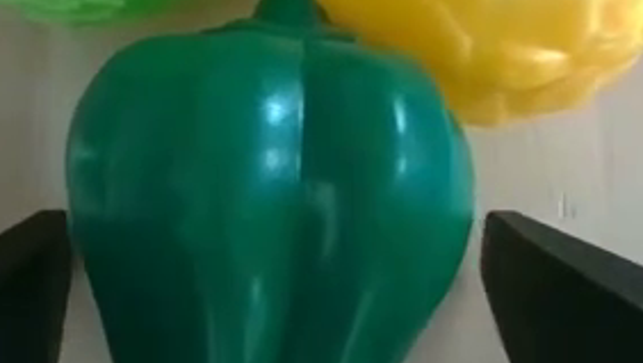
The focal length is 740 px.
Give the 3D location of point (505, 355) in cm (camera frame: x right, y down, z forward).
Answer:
(2.7, 2.6, 11.9)

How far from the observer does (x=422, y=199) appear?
74mm

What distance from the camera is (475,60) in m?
0.083

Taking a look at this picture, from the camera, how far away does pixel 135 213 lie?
0.237 feet

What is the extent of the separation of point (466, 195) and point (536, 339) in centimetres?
3.2

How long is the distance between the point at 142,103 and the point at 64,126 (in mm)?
44

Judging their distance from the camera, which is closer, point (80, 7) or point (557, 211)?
point (80, 7)

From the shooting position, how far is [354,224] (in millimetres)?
73

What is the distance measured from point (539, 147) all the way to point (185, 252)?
2.83 inches

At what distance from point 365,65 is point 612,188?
66mm

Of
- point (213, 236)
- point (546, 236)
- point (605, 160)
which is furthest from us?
point (605, 160)

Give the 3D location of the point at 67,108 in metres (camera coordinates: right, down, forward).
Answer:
(-0.039, -0.011, 0.111)

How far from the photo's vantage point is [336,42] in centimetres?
7.8

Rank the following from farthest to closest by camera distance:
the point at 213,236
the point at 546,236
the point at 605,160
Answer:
the point at 605,160
the point at 546,236
the point at 213,236

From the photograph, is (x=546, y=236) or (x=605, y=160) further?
(x=605, y=160)

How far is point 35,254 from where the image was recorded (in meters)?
0.086

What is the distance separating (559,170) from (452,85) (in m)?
0.045

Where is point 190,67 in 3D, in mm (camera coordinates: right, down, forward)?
(-13, -11, 73)

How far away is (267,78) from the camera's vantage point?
0.072 meters

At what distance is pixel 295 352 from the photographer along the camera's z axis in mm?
76

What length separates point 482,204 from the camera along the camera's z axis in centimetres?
12.1

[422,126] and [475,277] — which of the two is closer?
[422,126]

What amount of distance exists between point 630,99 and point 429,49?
0.193ft
